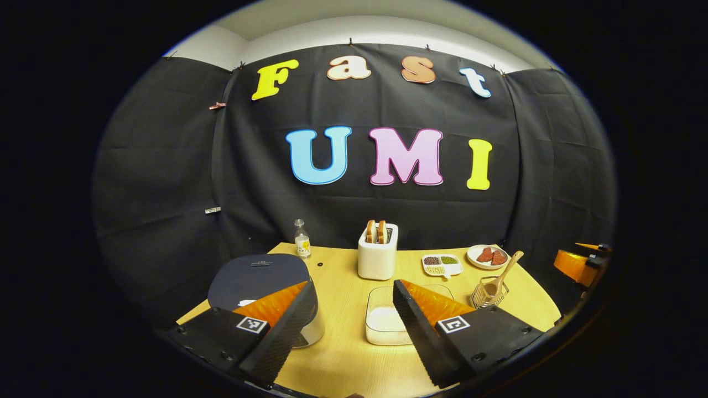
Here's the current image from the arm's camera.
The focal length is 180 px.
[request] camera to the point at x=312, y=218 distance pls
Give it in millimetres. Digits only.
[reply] 875
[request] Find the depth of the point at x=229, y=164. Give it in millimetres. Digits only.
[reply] 843
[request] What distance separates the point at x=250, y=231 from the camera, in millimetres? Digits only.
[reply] 899
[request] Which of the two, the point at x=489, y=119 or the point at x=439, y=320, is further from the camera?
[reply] point at x=489, y=119
